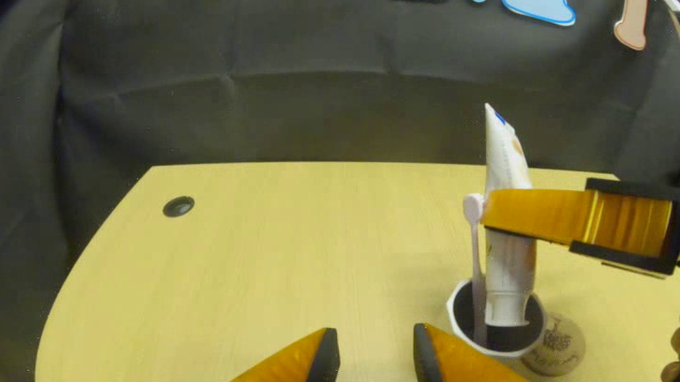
> ok so pixel <137, 291> and pixel <180, 74>, which one is further away from the camera in this shot
a. pixel <137, 291>
b. pixel <180, 74>
b. pixel <180, 74>
> how far away is pixel <461, 278> from the camera in this shot
a. 32.6 cm
b. 16.0 cm
a. 32.6 cm
> What's the depth to pixel <296, 14>?
a. 122.3 cm
b. 73.7 cm
c. 44.4 cm
c. 44.4 cm
> What depth does the camera see pixel <577, 112> at?
a. 87.5 cm
b. 26.3 cm
c. 48.0 cm
c. 48.0 cm
> Does pixel <178, 139> appear deeper in the image than pixel <453, 317>?
a. No
b. Yes
b. Yes
> How far is pixel <178, 139> away from pixel <461, 278>?
a. 11.7 cm
b. 20.6 cm
c. 36.2 cm
d. 63.8 cm
d. 63.8 cm
